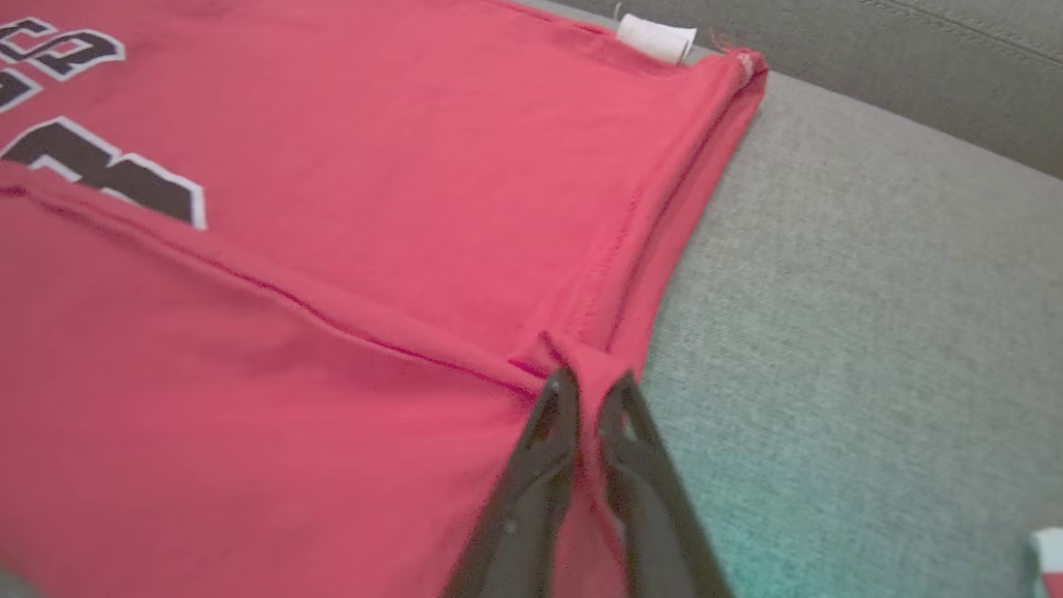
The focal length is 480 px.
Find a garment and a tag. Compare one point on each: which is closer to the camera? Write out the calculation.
Garment: at (335, 209), depth ≈ 13.6 cm
Tag: at (662, 40), depth ≈ 17.5 cm
Comparison: 13.6 < 17.5
Closer to the camera: garment
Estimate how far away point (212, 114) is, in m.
0.149
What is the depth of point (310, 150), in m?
0.146
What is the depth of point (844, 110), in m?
0.195
